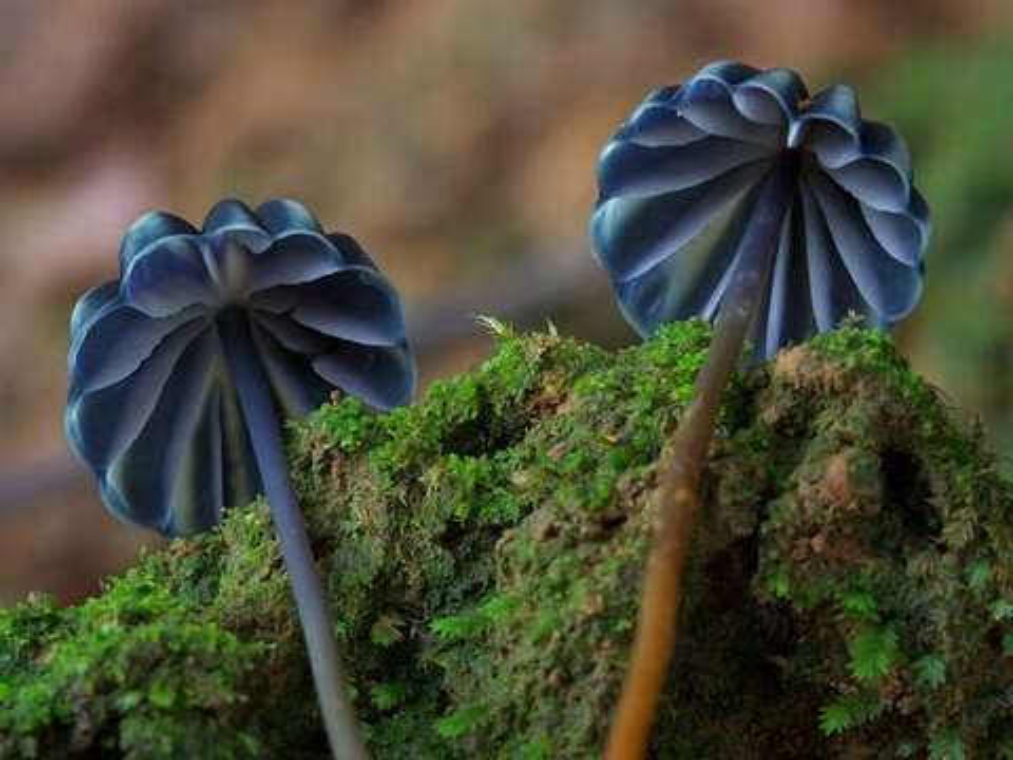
To grasp the blue mushroom cap at x=184, y=366, what opening width is needed (cm)?
1.5 centimeters
